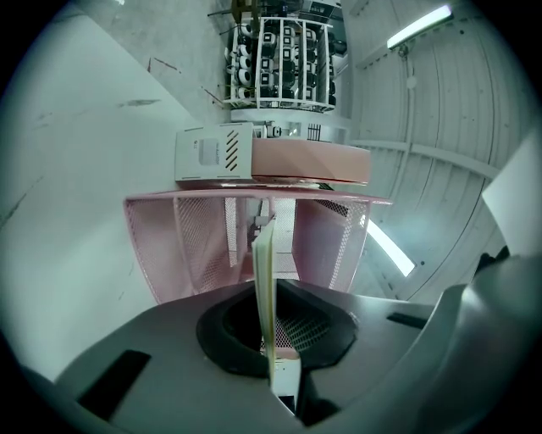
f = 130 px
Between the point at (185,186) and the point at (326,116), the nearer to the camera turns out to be the point at (185,186).
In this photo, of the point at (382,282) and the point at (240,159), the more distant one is the point at (382,282).
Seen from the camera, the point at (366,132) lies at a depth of 2.08m.
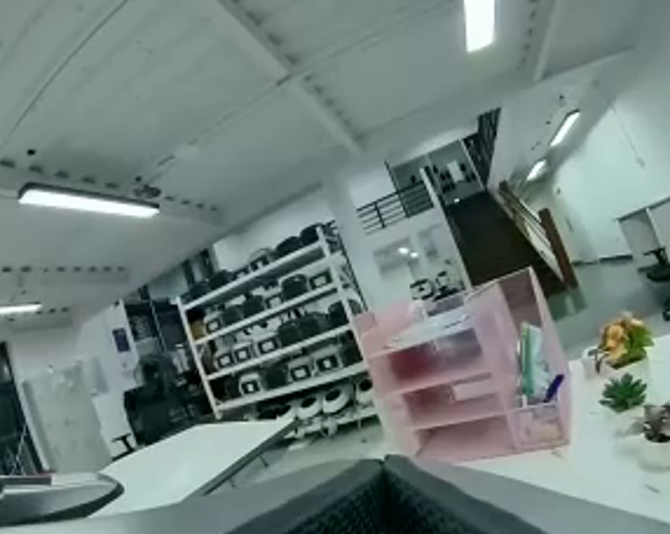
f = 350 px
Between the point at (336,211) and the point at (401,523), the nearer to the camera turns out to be the point at (401,523).
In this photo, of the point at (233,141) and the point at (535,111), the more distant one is the point at (535,111).
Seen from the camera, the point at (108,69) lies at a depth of 1.87m.
